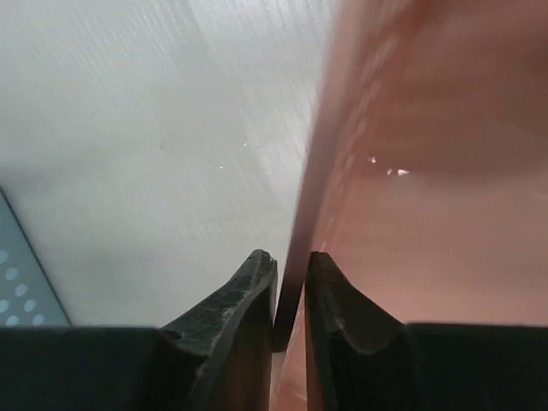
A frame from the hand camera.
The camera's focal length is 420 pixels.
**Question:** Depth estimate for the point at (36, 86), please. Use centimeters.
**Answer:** 22.4 cm

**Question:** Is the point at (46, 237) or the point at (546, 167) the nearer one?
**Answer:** The point at (546, 167)

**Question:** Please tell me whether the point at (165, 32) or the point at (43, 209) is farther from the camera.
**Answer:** The point at (43, 209)

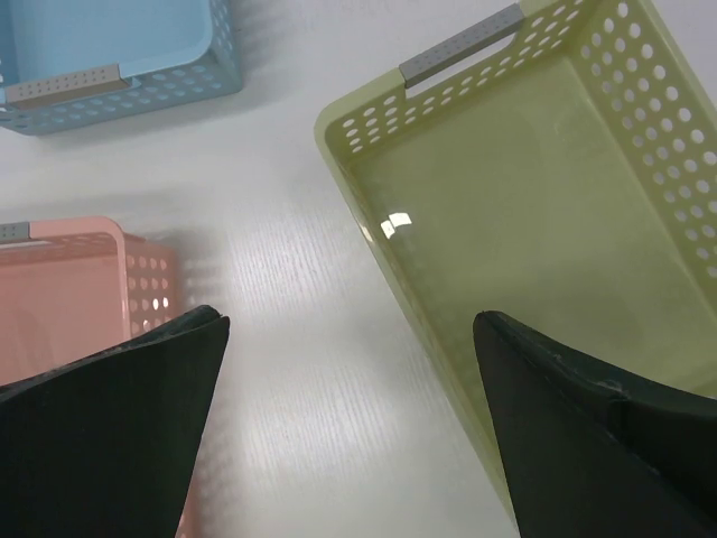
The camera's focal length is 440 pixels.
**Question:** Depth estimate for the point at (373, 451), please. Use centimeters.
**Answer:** 33.8 cm

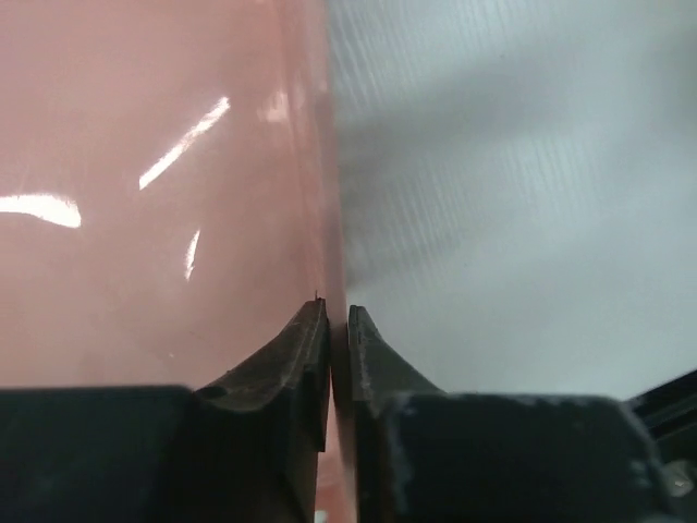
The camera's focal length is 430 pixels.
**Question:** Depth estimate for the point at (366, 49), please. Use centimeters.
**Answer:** 18.2 cm

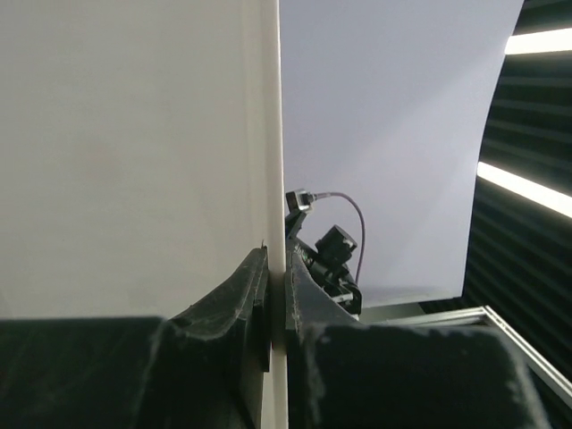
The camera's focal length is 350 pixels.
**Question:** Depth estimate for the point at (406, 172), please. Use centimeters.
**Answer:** 86.1 cm

